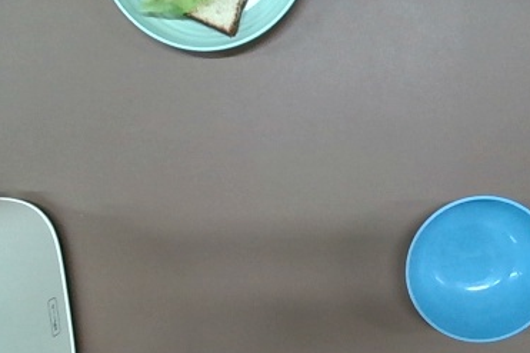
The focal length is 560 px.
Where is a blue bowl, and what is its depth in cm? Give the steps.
Location: (483, 255)
Endpoints: (482, 196), (482, 342)
Size in pixels = 342 - 196 = 146 px
True size ≈ 13.4 cm
Depth = focal length · true size / size in pixels = 560 · 13.4 / 146 = 51.4 cm
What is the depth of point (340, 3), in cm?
51.1
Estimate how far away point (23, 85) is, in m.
0.544
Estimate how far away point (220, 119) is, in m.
0.536
